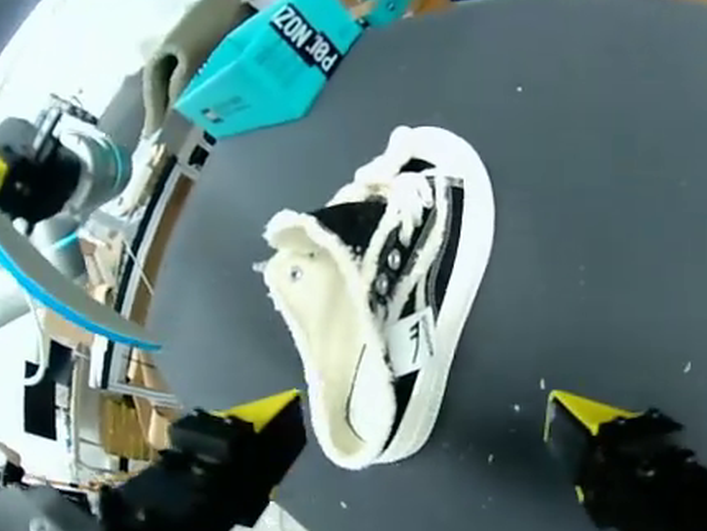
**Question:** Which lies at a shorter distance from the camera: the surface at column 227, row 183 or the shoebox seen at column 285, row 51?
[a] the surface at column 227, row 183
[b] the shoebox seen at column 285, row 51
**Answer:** b

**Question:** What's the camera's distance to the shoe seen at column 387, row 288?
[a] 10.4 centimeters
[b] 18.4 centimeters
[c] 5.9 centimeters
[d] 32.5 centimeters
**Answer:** b

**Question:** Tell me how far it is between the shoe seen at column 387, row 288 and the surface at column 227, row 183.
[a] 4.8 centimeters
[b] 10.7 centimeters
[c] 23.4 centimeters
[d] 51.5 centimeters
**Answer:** d

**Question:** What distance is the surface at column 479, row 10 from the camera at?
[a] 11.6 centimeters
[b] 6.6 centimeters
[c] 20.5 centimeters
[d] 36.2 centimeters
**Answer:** d

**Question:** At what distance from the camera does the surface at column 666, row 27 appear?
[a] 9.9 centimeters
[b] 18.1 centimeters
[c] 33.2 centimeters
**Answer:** b

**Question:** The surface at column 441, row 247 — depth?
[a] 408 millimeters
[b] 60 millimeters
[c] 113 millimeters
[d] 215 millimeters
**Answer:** d

